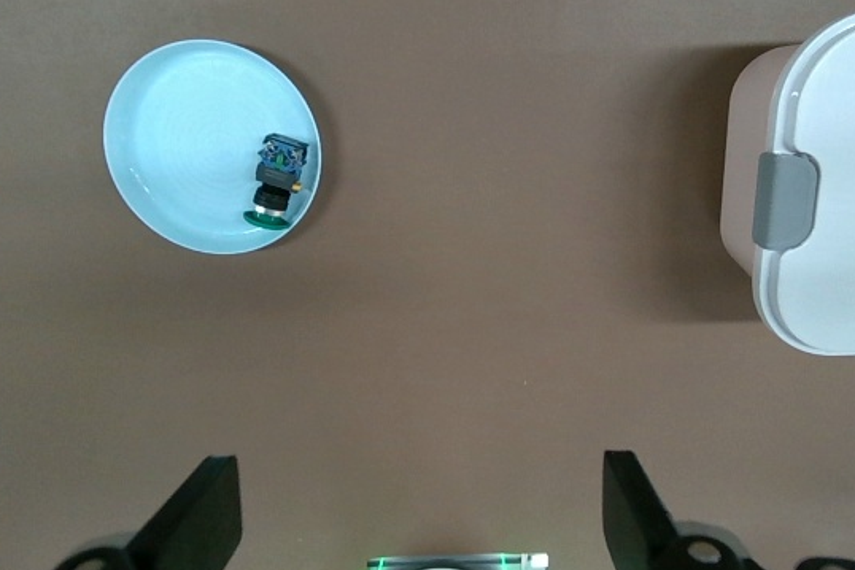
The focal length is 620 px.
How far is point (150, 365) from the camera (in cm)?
60.3
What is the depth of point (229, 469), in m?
0.14
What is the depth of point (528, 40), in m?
0.52
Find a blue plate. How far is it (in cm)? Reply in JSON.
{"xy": [196, 105], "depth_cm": 53.2}
